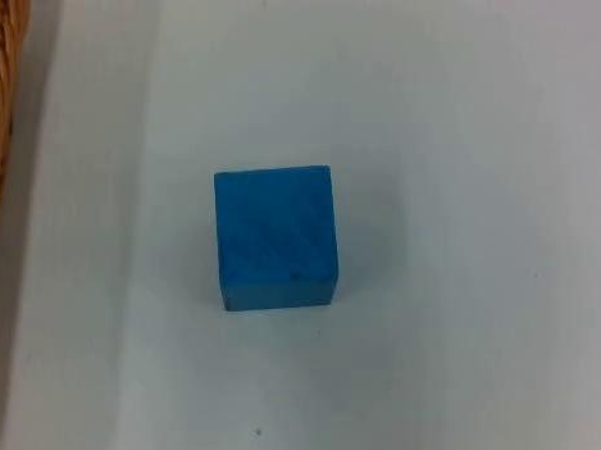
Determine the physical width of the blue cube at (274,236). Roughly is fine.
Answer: 5 cm
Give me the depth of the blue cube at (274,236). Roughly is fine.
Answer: 32 cm
